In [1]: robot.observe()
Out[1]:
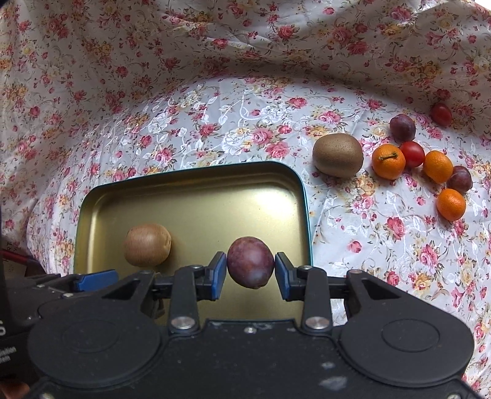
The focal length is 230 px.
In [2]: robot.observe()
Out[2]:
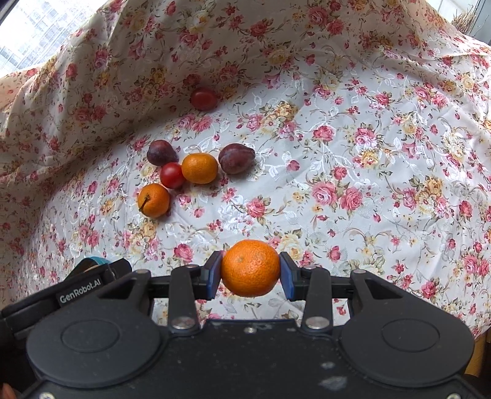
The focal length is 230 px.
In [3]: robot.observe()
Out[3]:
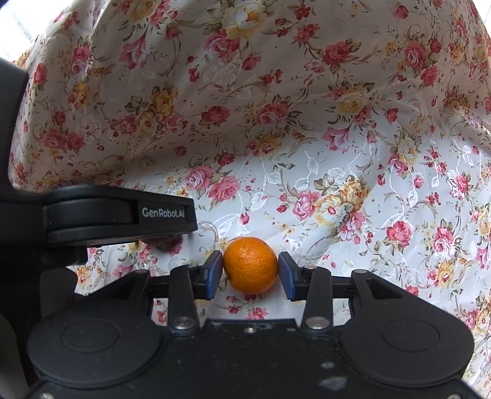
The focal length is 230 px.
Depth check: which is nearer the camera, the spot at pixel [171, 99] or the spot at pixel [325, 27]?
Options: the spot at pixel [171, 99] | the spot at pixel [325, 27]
the spot at pixel [325, 27]
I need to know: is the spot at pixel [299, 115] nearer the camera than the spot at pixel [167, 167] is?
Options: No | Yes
Yes
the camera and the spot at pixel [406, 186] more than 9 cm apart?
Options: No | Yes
Yes
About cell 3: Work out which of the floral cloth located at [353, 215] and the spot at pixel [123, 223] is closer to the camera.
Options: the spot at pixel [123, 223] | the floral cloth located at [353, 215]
the spot at pixel [123, 223]
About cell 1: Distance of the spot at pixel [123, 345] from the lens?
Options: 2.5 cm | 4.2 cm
4.2 cm
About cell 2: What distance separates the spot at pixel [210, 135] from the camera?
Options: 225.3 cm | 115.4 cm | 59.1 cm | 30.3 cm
30.3 cm
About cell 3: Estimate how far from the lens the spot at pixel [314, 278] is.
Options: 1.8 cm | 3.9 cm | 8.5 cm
8.5 cm
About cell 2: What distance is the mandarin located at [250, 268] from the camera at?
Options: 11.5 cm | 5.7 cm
11.5 cm
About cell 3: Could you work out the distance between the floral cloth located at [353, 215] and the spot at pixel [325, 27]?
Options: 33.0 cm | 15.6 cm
15.6 cm
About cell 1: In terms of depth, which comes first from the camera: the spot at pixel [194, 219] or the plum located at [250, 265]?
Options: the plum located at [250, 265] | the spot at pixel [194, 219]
the plum located at [250, 265]
